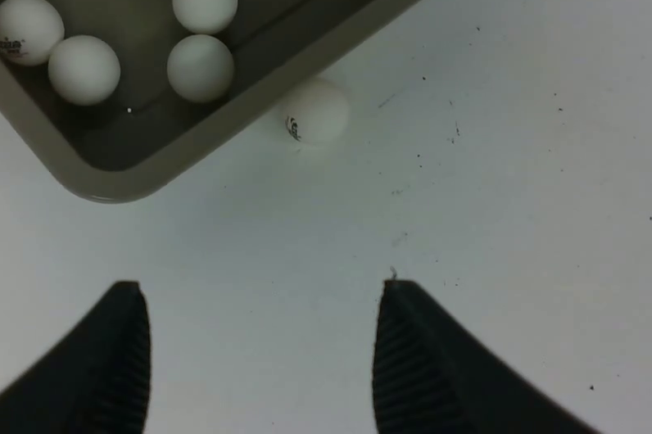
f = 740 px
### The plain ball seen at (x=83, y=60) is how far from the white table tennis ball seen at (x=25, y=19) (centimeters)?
about 3.8 centimeters

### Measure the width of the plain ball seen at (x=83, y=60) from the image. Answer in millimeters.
about 40 millimeters

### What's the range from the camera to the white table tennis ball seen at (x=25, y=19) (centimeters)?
about 40.8 centimeters

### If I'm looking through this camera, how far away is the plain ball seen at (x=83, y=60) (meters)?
about 0.412 meters

